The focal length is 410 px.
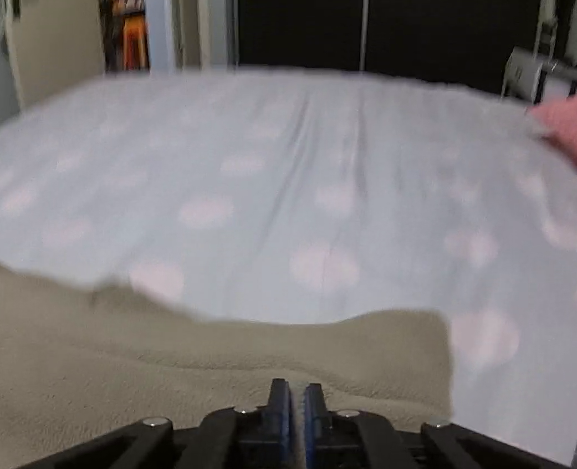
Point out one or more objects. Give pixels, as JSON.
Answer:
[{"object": "garment", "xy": [85, 358]}]

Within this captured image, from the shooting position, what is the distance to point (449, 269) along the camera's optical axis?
43.0 cm

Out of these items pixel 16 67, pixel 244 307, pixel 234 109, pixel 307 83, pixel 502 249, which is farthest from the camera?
pixel 16 67

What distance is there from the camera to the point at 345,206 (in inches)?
21.11

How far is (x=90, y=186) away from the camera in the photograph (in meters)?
0.596

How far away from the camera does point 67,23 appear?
189.6 centimetres

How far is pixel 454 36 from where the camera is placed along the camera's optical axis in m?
1.801

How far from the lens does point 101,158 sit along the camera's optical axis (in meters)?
0.686

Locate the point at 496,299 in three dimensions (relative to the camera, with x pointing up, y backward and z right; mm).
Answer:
(-63, -389, 217)

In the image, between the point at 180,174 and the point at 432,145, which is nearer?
the point at 180,174

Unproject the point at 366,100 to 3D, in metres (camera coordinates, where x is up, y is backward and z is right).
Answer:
(0.334, -0.970, 0.187)

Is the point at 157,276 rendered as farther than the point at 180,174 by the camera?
No

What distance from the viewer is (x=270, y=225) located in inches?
19.47

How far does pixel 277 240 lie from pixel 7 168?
63.1cm

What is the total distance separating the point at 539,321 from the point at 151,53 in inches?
148.14

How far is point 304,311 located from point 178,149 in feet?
1.449

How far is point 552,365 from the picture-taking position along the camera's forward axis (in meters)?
0.313

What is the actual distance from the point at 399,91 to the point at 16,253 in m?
0.990
